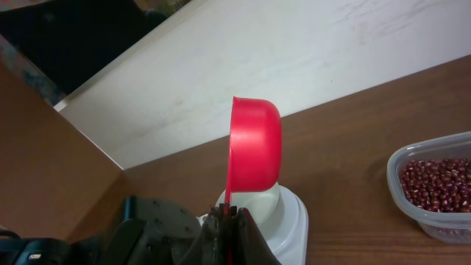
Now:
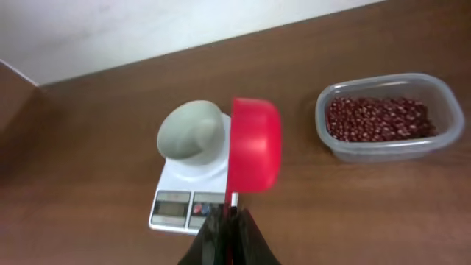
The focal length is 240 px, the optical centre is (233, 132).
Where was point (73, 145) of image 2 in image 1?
hidden
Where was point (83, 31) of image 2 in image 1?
[162, 121]
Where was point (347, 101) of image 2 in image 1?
[428, 164]
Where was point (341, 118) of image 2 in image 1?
[423, 184]
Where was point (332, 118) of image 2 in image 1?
[411, 184]
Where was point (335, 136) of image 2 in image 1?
[420, 206]
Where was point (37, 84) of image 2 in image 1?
[123, 168]
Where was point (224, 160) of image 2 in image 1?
[285, 238]
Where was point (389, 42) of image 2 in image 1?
[470, 98]
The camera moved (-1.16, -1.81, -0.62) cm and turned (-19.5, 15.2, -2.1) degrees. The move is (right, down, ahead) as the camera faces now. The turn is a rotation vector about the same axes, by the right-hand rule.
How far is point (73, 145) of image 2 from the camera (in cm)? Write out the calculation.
Same point in image 1: hidden, so can't triangulate
Depth ≈ 62.8 cm
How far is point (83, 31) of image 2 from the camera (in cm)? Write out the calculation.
Same point in image 1: (162, 121)
Lens distortion: small
Corrected for the turn = (162, 121) rotated by (19.5, -15.2, 2.1) degrees = (76, 22)
Disparity in y = 22 − 31 = -9 px, too small to triangulate
Depth ≈ 70.3 cm
